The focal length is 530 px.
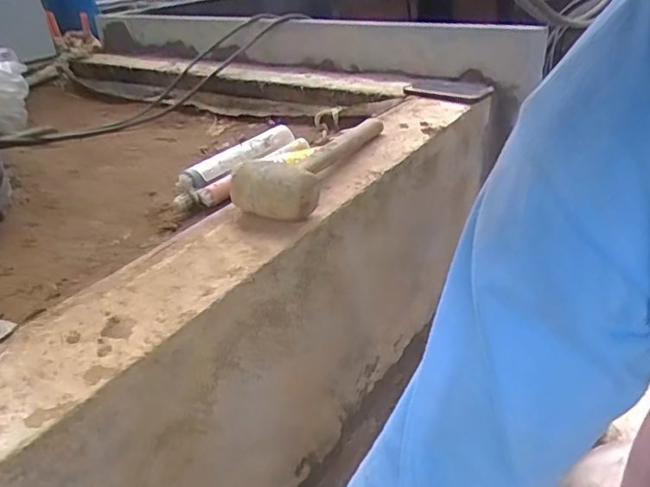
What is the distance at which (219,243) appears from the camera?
23.39 inches

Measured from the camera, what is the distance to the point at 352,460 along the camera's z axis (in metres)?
0.837

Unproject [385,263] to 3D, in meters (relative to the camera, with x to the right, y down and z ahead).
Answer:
(0.092, 0.031, 0.818)

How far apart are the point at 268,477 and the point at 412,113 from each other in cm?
66.0

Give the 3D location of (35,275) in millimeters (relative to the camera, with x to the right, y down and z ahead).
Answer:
(-397, 43, 733)

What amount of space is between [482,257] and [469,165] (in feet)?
2.836

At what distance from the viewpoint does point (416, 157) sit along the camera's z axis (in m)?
0.819

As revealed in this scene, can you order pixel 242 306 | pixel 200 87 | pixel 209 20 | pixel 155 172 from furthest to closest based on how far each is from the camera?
pixel 209 20
pixel 200 87
pixel 155 172
pixel 242 306

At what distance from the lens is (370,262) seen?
77.5cm

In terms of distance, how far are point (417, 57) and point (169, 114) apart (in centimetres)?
67.1

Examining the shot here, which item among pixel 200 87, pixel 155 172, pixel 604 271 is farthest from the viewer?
pixel 200 87

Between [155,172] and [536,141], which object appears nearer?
[536,141]

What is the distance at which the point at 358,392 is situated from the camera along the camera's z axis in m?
0.834

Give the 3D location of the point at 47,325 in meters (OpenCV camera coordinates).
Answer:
(-0.249, 0.073, 0.479)

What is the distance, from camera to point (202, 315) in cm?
48.8

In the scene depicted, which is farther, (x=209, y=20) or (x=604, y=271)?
(x=209, y=20)

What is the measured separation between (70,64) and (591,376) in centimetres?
195.9

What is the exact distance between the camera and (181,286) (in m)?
0.526

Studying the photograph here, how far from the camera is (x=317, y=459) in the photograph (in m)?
0.758

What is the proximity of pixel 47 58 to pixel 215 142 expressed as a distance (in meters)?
0.977

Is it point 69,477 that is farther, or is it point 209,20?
point 209,20

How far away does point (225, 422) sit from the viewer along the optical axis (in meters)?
0.560

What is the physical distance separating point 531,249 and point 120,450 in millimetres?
374
